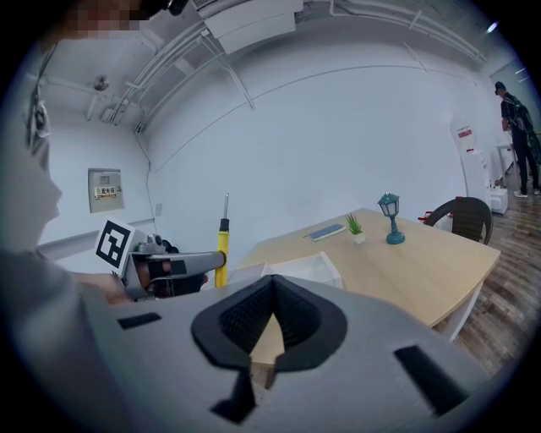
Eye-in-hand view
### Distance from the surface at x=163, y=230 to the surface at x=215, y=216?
1.106 meters

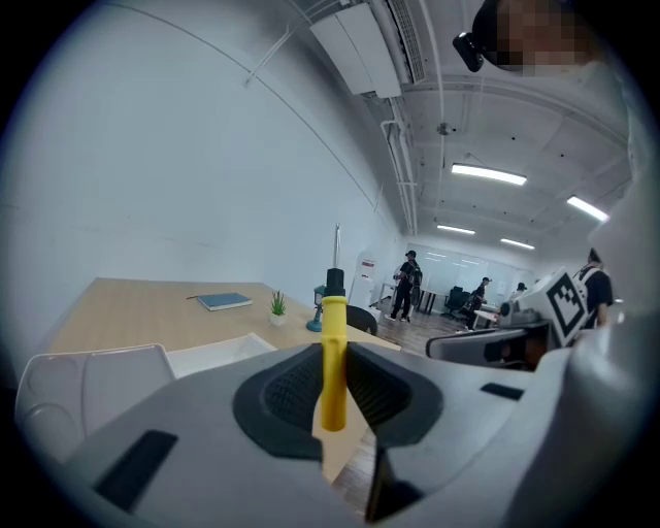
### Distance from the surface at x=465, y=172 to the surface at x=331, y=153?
2.083 meters

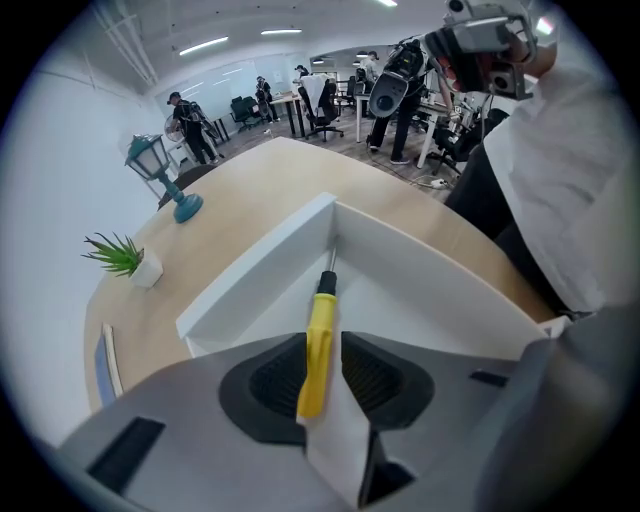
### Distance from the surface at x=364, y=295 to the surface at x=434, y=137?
2.200 meters

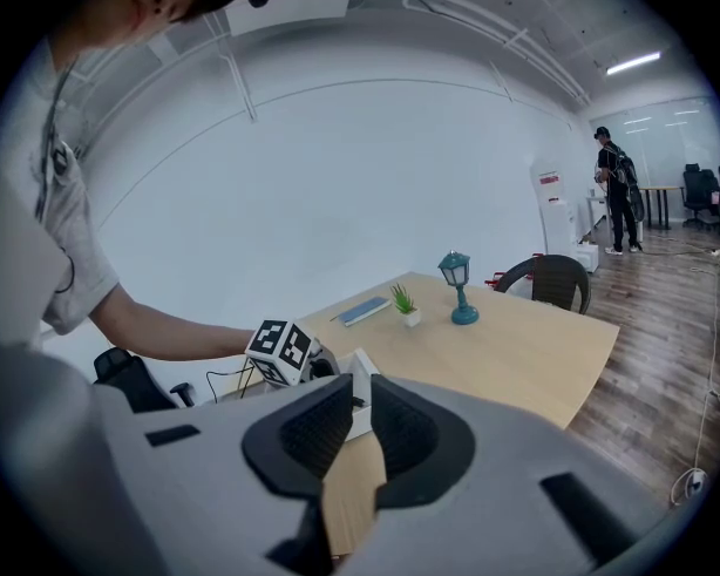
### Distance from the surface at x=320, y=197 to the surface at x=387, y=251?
0.502 meters

